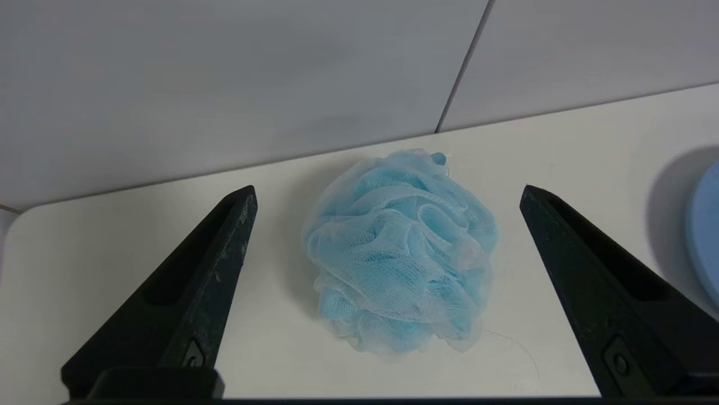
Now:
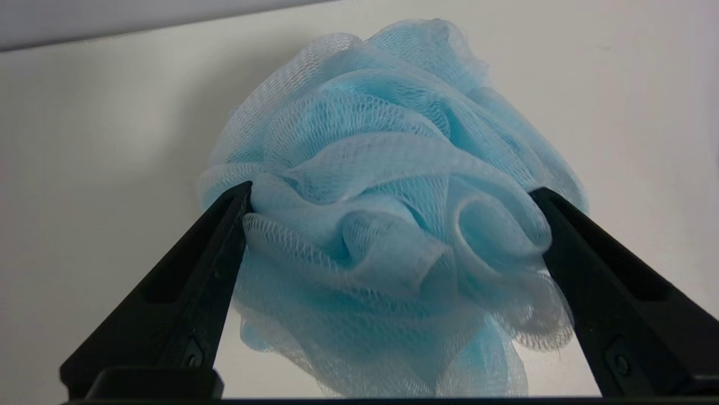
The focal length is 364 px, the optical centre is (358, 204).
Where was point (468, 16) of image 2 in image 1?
[462, 148]
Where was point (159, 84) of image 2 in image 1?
[281, 188]
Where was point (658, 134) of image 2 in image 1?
[601, 218]
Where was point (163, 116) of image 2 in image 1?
[282, 206]
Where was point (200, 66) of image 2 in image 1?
[304, 179]
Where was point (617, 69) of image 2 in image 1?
[565, 177]
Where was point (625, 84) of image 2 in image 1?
[572, 186]
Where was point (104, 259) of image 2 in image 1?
[241, 286]
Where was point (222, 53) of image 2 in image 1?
[316, 172]
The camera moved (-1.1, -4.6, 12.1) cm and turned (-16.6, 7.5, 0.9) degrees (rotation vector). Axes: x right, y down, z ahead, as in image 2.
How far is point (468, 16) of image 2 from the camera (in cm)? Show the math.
Same point in image 1: (462, 148)
Lens distortion: small
With the camera's turn undone = (462, 148) rotated by (16.6, -7.5, -0.9) degrees = (417, 34)
Disparity in x = 417 − 468 = -51 px
Pixels from centre = 417 − 358 = 59 px
Depth = (focal length × move right − pixels from centre × move ahead) ÷ disparity = (364 × (-1.1) − 59 × 12.1) ÷ (-51) = (-400.4 − 713.9) ÷ (-51) = -1114.3 ÷ (-51) = 21.8 cm
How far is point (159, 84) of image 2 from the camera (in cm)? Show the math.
Same point in image 1: (281, 188)
Lens distortion: small
With the camera's turn undone = (281, 188) rotated by (16.6, -7.5, -0.9) degrees = (222, 77)
Disparity in x = 222 − 159 = 63 px
Pixels from centre = 222 − 358 = -136 px
Depth = (focal length × move right − pixels from centre × move ahead) ÷ disparity = (364 × (-1.1) − (-136) × 12.1) ÷ 63 = (-400.4 − (-1645.6)) ÷ 63 = 1245.2 ÷ 63 = 19.8 cm
